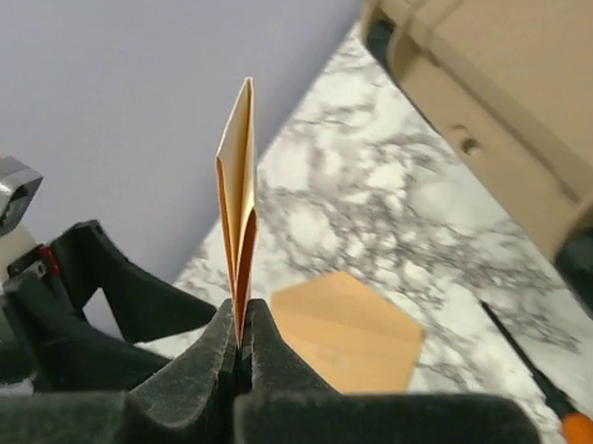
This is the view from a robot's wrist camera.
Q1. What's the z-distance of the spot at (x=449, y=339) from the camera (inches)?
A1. 17.8in

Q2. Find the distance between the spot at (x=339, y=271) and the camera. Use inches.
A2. 22.8in

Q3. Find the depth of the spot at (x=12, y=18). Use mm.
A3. 621mm

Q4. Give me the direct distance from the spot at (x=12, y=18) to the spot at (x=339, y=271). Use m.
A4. 0.524m

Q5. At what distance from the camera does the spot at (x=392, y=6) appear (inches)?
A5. 14.9in

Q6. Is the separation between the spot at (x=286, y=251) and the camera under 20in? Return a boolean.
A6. False

